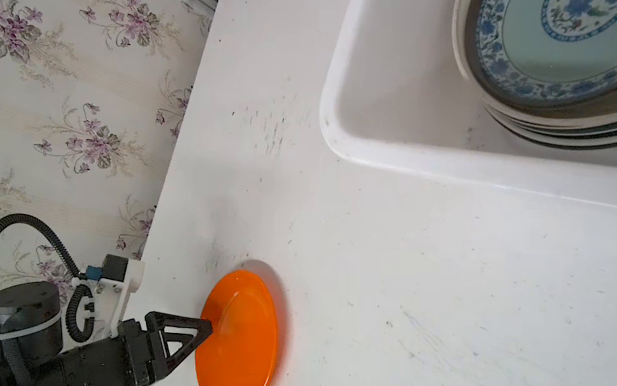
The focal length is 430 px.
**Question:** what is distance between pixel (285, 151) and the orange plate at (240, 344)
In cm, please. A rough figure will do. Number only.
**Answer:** 22

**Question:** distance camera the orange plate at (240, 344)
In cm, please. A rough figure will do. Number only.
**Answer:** 50

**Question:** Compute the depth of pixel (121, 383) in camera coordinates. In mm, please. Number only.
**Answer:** 439

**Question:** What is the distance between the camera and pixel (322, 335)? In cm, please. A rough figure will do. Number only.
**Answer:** 43

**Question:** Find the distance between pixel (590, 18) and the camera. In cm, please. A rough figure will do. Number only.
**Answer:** 26

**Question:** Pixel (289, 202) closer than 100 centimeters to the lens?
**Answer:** Yes.

